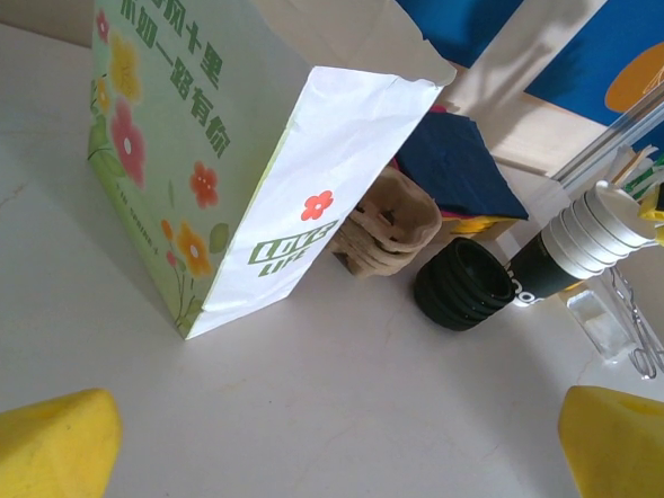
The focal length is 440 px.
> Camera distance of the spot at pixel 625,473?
About 7.5 cm
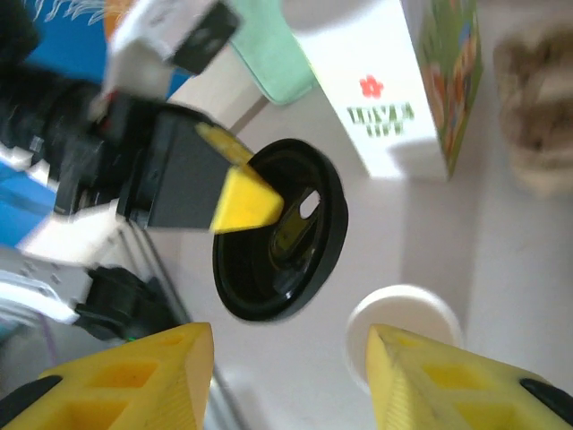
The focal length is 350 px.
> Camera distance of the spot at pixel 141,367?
About 7.2 cm
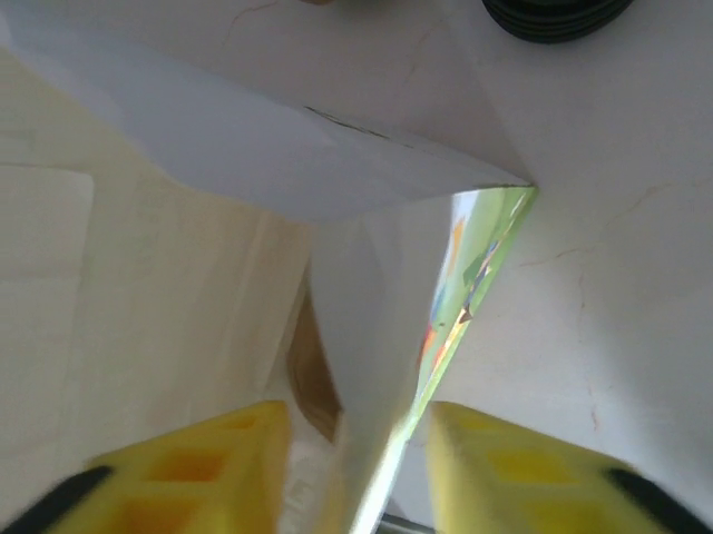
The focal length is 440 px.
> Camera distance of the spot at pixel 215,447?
About 7.3 cm
